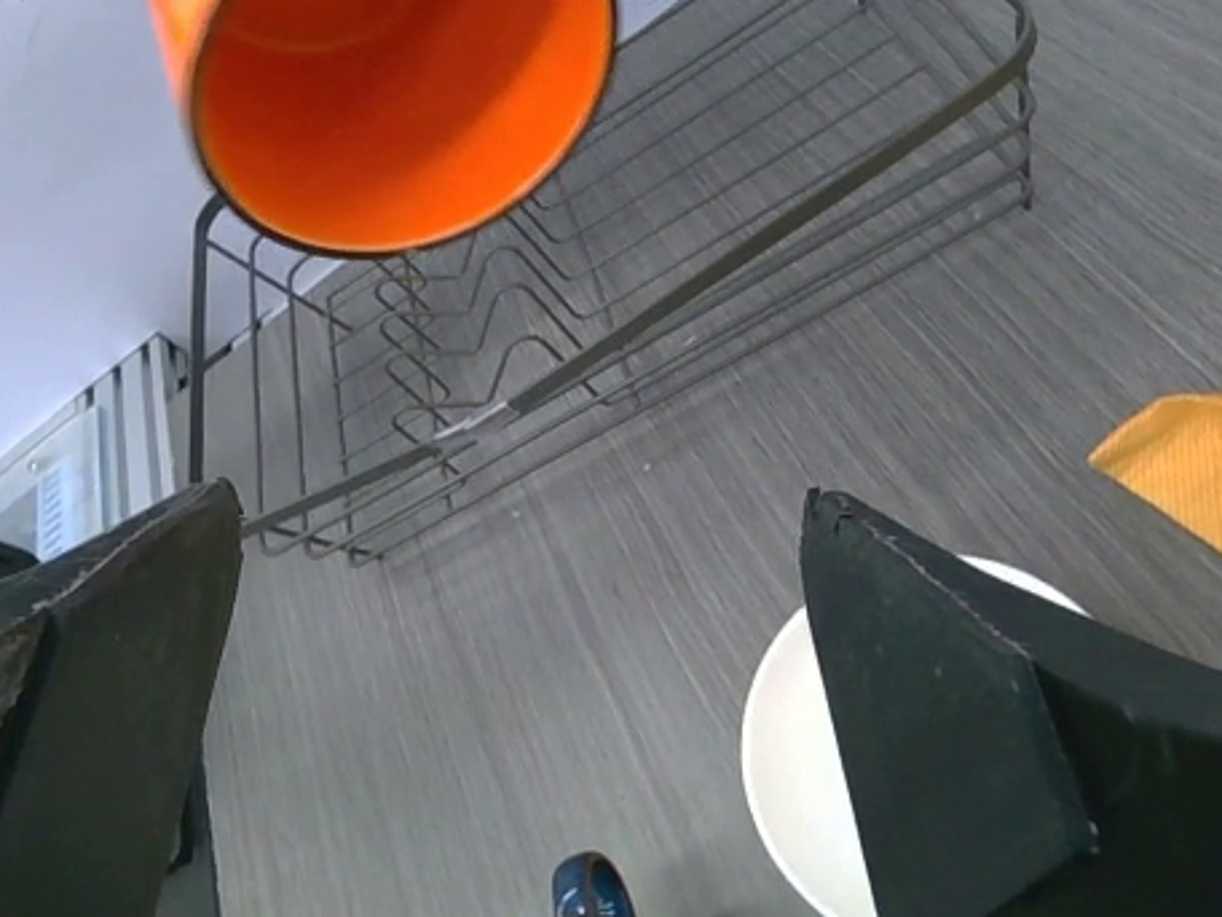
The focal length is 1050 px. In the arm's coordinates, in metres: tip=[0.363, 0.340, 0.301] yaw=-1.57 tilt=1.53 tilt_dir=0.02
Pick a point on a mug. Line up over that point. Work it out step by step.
Mug: pixel (381, 4)
Going straight down, the gripper lands at: (944, 895)
Offset right in the image: about -0.034 m
Offset up in the image: about 0.144 m
Image right, in the arm's axes = (cos(yaw), sin(yaw)) = (cos(-1.57), sin(-1.57)) = (0.001, -1.000)
Image up, in the arm's axes = (-sin(yaw), cos(yaw)) = (1.000, 0.001)
Move = offset right * image right + offset up * image up = -0.034 * (0.001, -1.000) + 0.144 * (1.000, 0.001) = (0.144, 0.034) m
Target = tip + move = (0.363, 0.340) + (0.144, 0.034) = (0.507, 0.374) m
Distance to move = sqrt(0.144^2 + 0.034^2) = 0.148 m
Lined up to begin with (within 0.02 m)? 0.148 >= 0.02, so no
